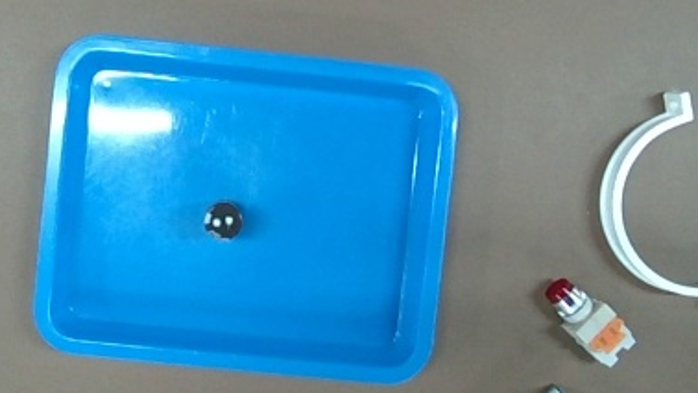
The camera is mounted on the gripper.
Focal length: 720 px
| object width the blue tray | 0.334 meters |
| point-to-point distance the blue tray at (93, 303)–the small black capacitor at (224, 222) | 0.146 meters |
